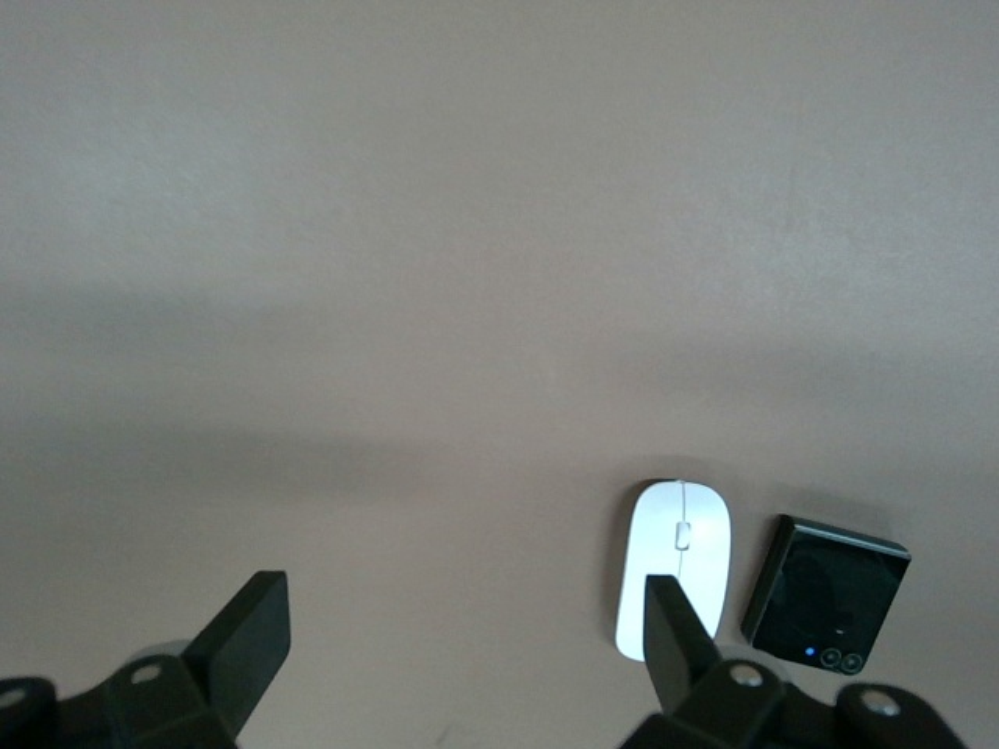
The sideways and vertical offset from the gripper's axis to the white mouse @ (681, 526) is 11 centimeters right and 3 centimeters down.
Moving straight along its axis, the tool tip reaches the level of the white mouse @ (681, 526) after 16 centimeters.
